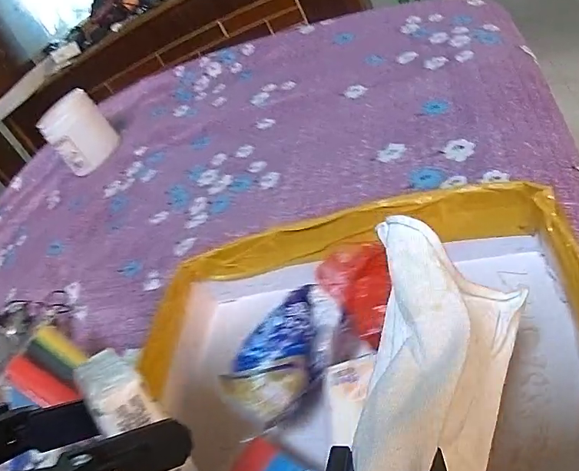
Q1. In terms of distance to the camera, which is greater: the point at (5, 250) or the point at (220, 313)?
A1. The point at (5, 250).

Q2. For this image, determine the depth of the point at (419, 263).
A2. 136 mm.

Q3. How far does the point at (378, 416) lie from the point of view of this shot?
A3. 110 mm.

Q4. If I'm looking through this camera, how far away is the point at (511, 449)?
A4. 163 mm.

